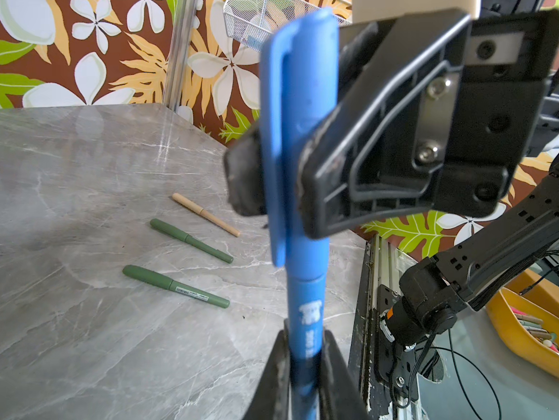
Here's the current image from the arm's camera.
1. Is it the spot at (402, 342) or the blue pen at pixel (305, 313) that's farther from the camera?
The spot at (402, 342)
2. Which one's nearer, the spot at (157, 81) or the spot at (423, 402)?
The spot at (423, 402)
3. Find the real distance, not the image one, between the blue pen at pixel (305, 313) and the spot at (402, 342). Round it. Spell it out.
Sixteen inches
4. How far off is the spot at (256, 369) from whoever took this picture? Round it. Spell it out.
Twelve inches
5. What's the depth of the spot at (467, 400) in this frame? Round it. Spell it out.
Fifteen inches
